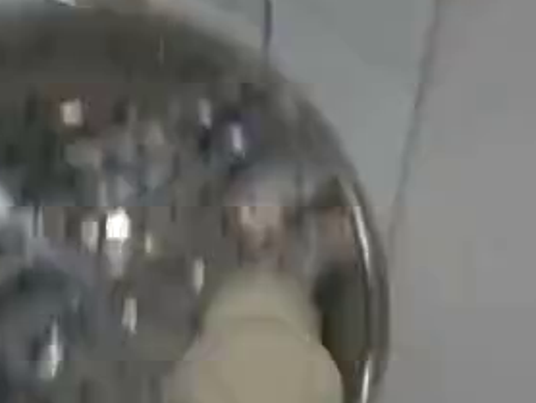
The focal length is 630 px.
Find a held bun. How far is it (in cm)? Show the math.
Position in the image: (255, 392)
Opposite edges: (172, 384), (342, 384)
Span in the image = 342 - 172 = 170 px
Real span: about 5.7 cm
Depth = focal length * real span / span in the image = 630 * 5.7 / 170 = 21.1 cm
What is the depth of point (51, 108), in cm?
36.8
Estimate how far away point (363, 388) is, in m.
0.356
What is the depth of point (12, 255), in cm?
35.0
